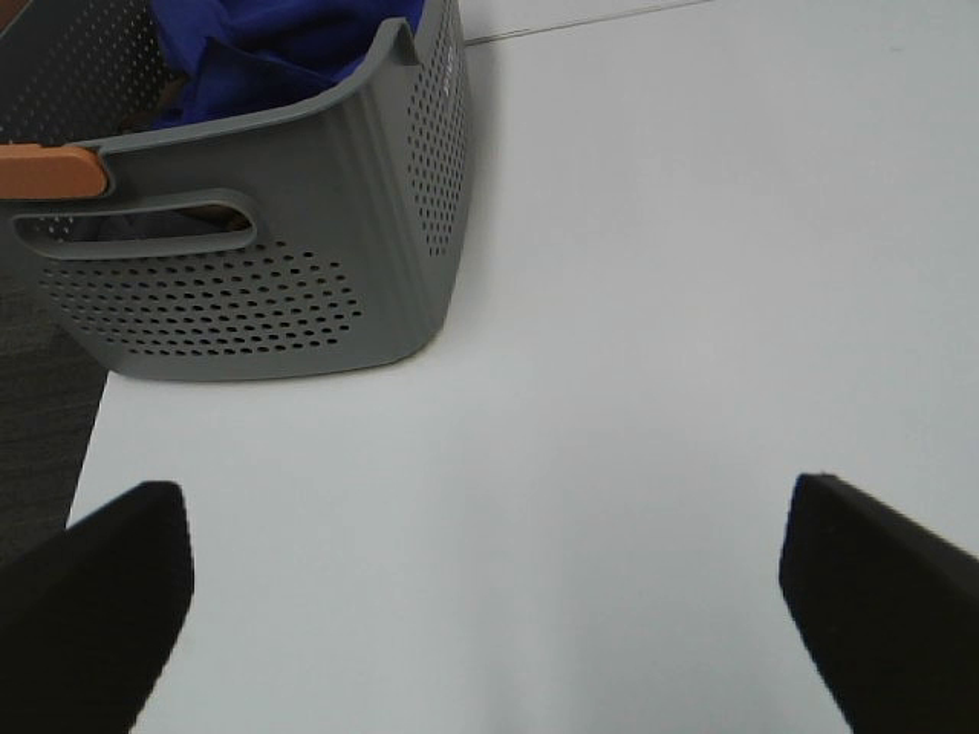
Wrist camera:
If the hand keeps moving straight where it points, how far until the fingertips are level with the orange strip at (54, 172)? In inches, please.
8.9 in

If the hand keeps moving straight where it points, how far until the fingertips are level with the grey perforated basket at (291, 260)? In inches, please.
10.6 in

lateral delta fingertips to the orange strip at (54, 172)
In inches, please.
Left: 7.1 in

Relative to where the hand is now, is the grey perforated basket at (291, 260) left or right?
Left

